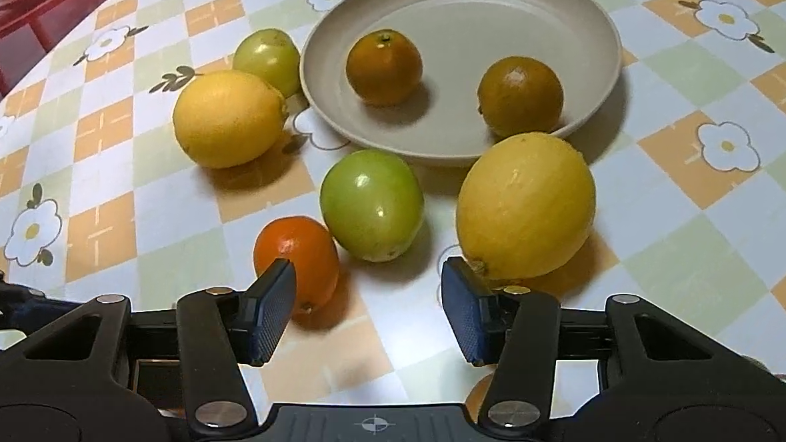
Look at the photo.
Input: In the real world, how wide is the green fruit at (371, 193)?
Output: 1.8in.
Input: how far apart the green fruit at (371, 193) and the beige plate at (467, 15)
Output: 7.4in.
